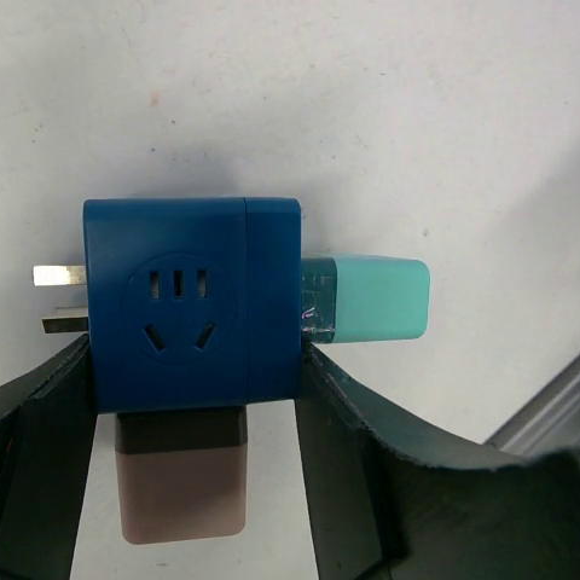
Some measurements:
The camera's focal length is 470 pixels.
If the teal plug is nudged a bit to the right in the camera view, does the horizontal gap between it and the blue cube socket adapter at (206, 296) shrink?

no

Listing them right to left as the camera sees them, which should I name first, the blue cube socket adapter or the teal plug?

the teal plug

